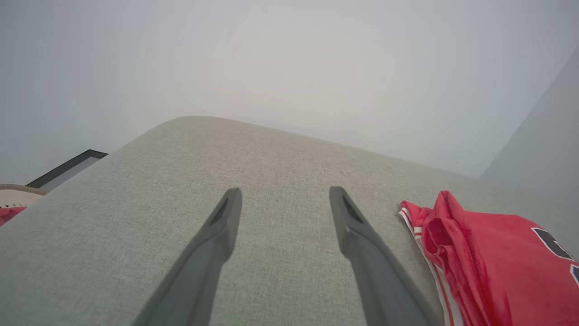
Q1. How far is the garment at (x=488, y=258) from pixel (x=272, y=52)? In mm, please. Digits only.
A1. 573

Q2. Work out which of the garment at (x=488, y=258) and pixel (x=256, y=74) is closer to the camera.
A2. garment at (x=488, y=258)

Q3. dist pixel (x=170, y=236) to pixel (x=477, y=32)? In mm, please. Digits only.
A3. 731

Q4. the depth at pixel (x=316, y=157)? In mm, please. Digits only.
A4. 373

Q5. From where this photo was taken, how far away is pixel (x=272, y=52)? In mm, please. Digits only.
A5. 576

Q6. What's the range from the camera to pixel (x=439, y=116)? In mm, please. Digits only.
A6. 624

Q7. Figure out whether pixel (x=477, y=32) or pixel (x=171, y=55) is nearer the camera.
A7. pixel (x=477, y=32)

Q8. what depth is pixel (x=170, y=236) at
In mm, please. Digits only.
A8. 215

